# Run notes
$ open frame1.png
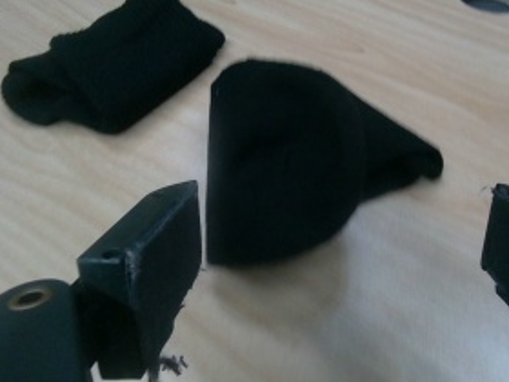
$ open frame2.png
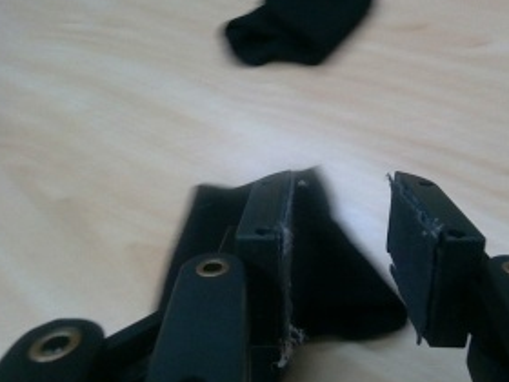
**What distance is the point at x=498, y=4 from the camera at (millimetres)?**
255 mm

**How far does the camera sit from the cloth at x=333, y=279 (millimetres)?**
168 mm

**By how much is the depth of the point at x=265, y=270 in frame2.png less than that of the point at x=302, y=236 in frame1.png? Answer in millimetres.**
73 mm

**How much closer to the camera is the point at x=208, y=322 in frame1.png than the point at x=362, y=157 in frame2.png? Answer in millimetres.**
55 mm

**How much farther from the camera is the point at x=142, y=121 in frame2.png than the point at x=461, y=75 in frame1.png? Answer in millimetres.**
53 mm

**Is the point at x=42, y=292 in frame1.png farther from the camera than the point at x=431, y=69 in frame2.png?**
No

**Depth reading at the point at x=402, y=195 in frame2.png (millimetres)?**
89 mm

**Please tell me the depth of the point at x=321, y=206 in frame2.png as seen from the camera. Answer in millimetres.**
192 mm

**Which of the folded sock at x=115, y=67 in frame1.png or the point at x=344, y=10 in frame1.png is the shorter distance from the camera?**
The folded sock at x=115, y=67 in frame1.png

